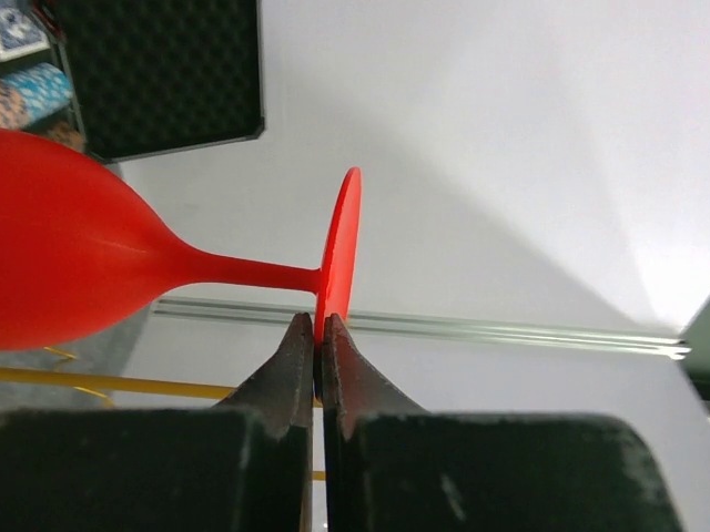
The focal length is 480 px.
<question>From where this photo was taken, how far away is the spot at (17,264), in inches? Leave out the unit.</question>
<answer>5.2</answer>
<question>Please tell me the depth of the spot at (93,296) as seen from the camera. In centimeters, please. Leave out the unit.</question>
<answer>14.3</answer>
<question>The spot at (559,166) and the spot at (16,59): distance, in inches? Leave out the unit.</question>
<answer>25.5</answer>
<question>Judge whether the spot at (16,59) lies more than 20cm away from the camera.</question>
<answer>Yes.</answer>
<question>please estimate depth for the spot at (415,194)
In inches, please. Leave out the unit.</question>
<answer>28.5</answer>
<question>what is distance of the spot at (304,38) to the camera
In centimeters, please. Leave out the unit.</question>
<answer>57.9</answer>
